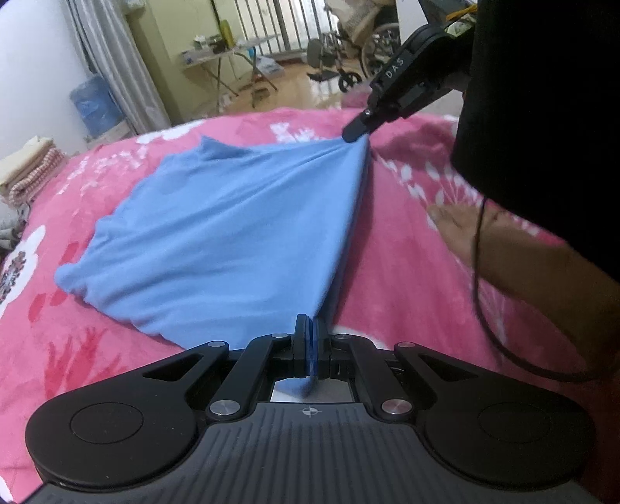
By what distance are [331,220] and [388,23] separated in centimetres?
144.9

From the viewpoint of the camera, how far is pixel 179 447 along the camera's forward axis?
0.04 meters

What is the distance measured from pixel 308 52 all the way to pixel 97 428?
2078mm

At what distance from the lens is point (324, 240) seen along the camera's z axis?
0.20m

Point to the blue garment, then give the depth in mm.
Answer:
[217,240], 211 mm

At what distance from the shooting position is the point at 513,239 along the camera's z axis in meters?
0.20

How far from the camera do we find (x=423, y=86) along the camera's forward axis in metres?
0.21

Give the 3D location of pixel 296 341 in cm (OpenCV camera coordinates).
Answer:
(-0.5, 3.3, 10.4)

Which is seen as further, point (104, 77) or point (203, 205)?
point (104, 77)

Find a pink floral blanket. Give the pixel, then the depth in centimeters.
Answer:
(407, 271), 19.1 centimeters

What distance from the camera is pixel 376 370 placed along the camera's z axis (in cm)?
7.6

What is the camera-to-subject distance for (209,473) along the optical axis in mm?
40

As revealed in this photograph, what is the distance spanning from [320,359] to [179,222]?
0.611 ft

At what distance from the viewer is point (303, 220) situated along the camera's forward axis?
21.5 centimetres

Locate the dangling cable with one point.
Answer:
[476,294]

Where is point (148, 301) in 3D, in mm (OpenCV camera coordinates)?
(-122, 36, 190)

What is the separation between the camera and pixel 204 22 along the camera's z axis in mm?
1597

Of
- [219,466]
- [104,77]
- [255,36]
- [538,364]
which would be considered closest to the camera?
[219,466]

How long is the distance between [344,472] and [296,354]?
0.180 feet

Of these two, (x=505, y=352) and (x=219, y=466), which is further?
(x=505, y=352)
